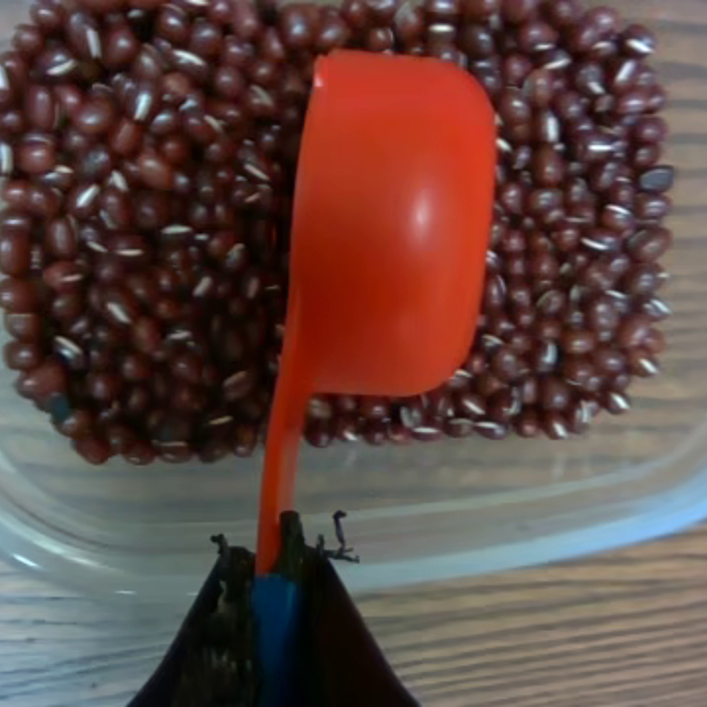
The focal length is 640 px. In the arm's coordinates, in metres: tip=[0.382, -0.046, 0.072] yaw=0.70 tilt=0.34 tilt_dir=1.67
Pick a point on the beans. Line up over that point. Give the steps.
Beans: pixel (120, 234)
Going straight down, the gripper lands at: (240, 449)
Error right in the image ≈ -0.027 m
Error up in the image ≈ 0.053 m
Image right, in the arm's axes = (cos(yaw), sin(yaw)) = (cos(0.70), sin(0.70)) = (0.765, 0.644)
Image up, in the arm's axes = (-sin(yaw), cos(yaw)) = (-0.644, 0.765)
Move = error right · image right + error up · image up = -0.027 · (0.765, 0.644) + 0.053 · (-0.644, 0.765) = (-0.055, 0.023) m
New position = tip + move = (0.382, -0.046) + (-0.055, 0.023) = (0.327, -0.023) m
Distance to move = √((-0.055)² + 0.023²) = 0.060 m
Already lined up (within 0.02 m)? 0.060 ≥ 0.02, so no
